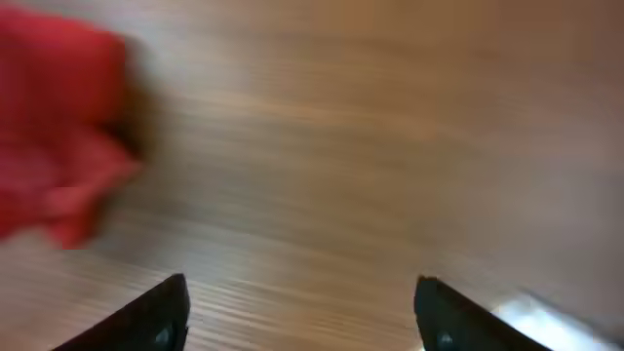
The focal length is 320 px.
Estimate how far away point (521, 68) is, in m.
0.181
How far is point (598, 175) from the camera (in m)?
0.181
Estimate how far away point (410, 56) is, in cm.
19.0
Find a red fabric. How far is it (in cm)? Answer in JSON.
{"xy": [65, 164], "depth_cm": 22.4}
